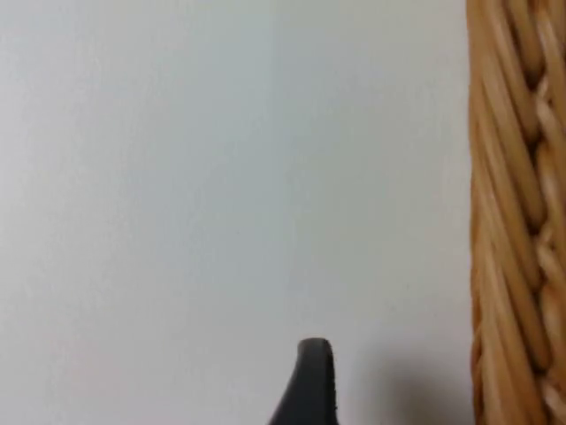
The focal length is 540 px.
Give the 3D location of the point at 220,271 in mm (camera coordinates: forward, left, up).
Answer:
(154, 19, -14)

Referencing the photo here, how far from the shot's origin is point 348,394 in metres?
0.152

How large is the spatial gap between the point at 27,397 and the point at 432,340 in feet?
0.375

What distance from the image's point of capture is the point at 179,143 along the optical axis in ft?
0.511

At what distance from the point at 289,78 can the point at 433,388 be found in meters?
0.098

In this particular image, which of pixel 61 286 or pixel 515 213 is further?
pixel 61 286

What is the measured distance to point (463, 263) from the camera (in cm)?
15.7

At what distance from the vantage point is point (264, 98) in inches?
6.19

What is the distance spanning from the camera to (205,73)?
0.157 metres

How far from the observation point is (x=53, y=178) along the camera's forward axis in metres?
0.157

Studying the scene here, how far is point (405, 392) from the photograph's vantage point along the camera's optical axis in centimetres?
15.4

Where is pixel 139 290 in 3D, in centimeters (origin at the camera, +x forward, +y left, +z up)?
(15.3, 4.1, -1.9)

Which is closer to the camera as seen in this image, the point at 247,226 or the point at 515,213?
the point at 515,213

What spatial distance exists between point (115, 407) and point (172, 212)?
0.183 ft

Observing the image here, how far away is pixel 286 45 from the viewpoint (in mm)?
158

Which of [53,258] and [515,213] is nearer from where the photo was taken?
[515,213]

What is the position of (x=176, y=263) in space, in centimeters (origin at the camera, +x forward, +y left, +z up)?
(15.4, 3.1, -1.2)

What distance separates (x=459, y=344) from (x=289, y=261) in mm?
54

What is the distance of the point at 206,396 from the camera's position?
15.2cm

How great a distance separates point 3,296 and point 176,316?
4.9cm
